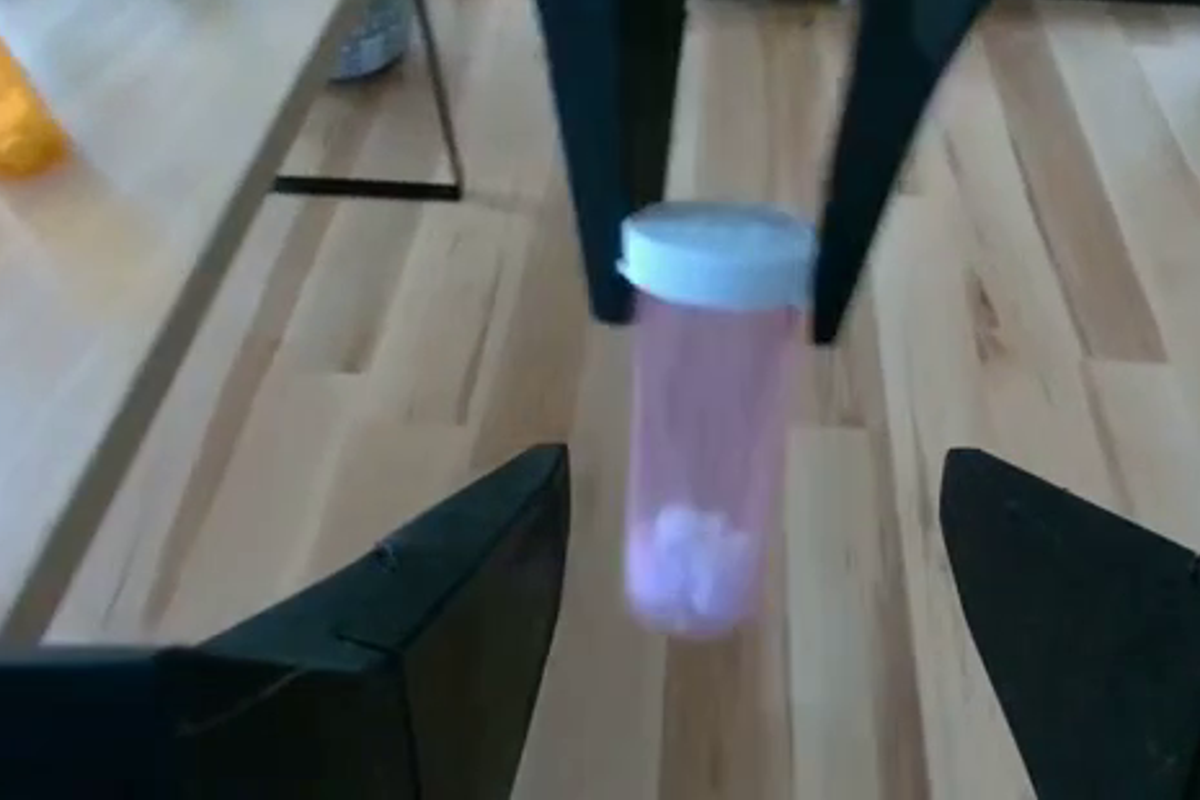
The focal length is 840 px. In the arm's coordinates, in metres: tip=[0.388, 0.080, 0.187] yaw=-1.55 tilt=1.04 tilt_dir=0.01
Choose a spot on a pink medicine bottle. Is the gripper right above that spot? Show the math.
Pink medicine bottle: at (705, 429)
Going straight down, the gripper lands at: (761, 566)
Offset right in the picture ≈ -0.009 m
Offset up in the picture ≈ 0.011 m
Picture right, in the arm's axes = (cos(yaw), sin(yaw)) = (cos(-1.55), sin(-1.55)) = (0.021, -1.000)
Picture up, in the arm's axes = (-sin(yaw), cos(yaw)) = (1.000, 0.021)
Move = offset right × picture right + offset up × picture up = -0.009 × (0.021, -1.000) + 0.011 × (1.000, 0.021) = (0.011, 0.009) m
Target = tip + move = (0.388, 0.080) + (0.011, 0.009) = (0.399, 0.089) m
Length of the move = √(0.011² + 0.009²) = 0.014 m
Lined up (within 0.02 m)? 0.014 < 0.02, so yes
